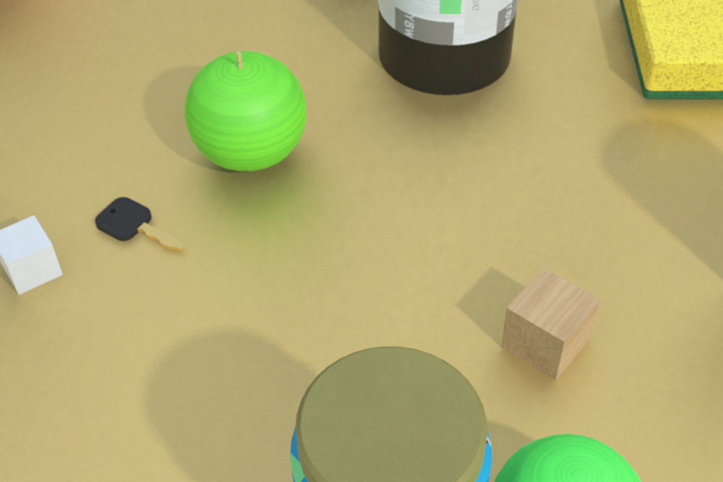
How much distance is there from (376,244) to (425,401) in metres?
0.206

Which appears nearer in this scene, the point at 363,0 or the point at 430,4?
the point at 430,4

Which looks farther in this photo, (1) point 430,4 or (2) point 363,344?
(1) point 430,4

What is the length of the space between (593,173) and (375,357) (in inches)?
10.58

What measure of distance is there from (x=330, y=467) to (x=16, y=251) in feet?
0.852

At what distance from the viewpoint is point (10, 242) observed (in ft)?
1.828

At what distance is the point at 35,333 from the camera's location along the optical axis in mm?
549

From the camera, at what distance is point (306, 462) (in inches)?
14.78

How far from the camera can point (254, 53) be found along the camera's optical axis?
23.72 inches

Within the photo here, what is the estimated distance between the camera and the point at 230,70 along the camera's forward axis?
1.928 ft

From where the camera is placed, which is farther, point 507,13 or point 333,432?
point 507,13

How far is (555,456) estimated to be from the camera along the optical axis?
0.425m

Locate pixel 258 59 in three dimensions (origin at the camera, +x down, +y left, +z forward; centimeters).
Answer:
(-10.3, 5.8, 59.6)

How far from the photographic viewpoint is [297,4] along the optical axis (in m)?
0.736

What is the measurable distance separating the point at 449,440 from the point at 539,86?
1.152ft

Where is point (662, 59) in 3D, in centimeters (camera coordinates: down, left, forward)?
(-11.1, -18.4, 64.2)

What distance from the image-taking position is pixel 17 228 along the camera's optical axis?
564 mm
